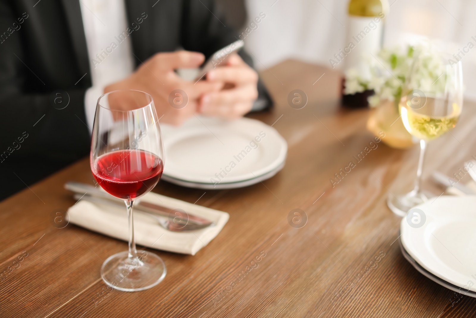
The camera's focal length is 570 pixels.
Input: Give your best guess for how wide the glass of white wine near (428, 113) is.
Output: Approx. 7.3 centimetres
Input: Give your best guess for how wide the glass of red wine near (128, 176) is.
Output: Approx. 6.8 centimetres
Input: How long is the glass of red wine near (128, 176) in actual size?
Output: Approx. 20.5 centimetres
Input: How long is it, the glass of white wine near (428, 113)?
Output: Approx. 20.5 centimetres
Input: Length of the straight line joining the silver cutlery near (141, 207) and the stacked plate near (221, 153)?
Output: Approx. 16.7 centimetres
Input: Which of these two is further from the camera: the glass of red wine near (128, 176), the glass of white wine near (428, 113)?
Output: The glass of white wine
Input: Estimate how far from the lens the flower arrangement is.
Output: Approx. 84.1 centimetres
Input: I need to know which of the stacked plate near (221, 153) and the folded napkin is farther from the camera.
Output: The stacked plate
